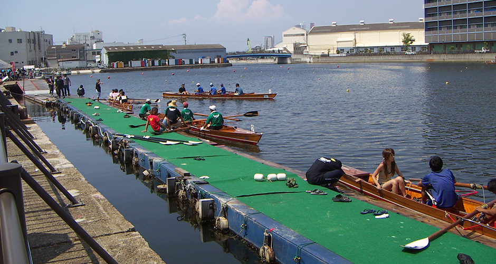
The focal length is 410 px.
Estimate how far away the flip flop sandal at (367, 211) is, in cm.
880.5
